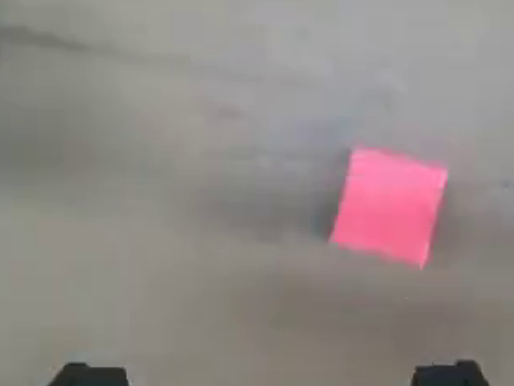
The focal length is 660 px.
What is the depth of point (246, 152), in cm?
53.3
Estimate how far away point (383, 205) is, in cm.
40.6
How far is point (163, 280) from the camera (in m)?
0.55
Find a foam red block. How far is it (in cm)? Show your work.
Pixel: (391, 195)
Endpoints: (378, 254), (401, 156)
Span in pixels = √((401 − 378)² + (254 − 156)²) = 101 px
True span ≈ 6.2 cm
Distance = focal length × true span ÷ span in pixels = 660 × 6.2 ÷ 101 = 40.5 cm
